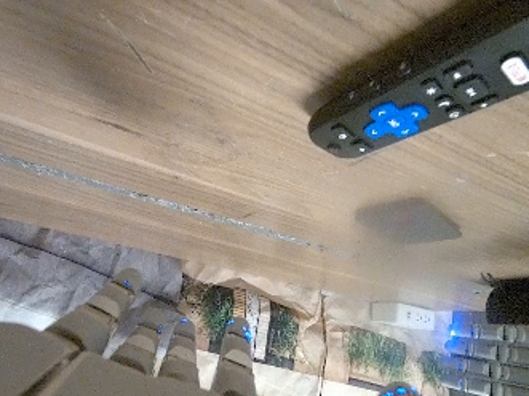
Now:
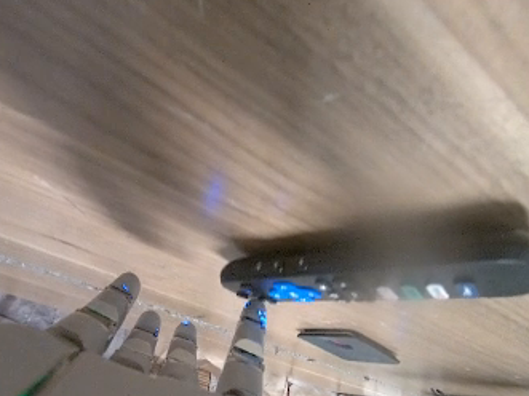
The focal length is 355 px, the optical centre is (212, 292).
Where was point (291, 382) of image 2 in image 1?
[325, 294]
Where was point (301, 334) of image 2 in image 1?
[359, 215]
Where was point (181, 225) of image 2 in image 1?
[263, 63]
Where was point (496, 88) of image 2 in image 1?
out of view
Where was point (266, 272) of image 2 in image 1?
[361, 96]
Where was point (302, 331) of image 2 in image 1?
[362, 210]
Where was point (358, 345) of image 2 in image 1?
[420, 218]
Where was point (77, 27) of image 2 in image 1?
out of view
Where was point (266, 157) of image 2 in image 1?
out of view
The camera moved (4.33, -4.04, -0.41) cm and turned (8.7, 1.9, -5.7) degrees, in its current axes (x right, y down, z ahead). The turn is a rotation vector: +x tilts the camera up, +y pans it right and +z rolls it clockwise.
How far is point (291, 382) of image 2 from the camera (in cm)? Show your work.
Match in image 1: (325, 294)
Lens distortion: small, but non-square pixels can throw off triangulation
Depth ≈ 83.9 cm
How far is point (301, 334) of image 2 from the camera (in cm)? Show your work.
Match in image 1: (359, 215)
Lens distortion: small, but non-square pixels can throw off triangulation
Depth ≈ 35.5 cm
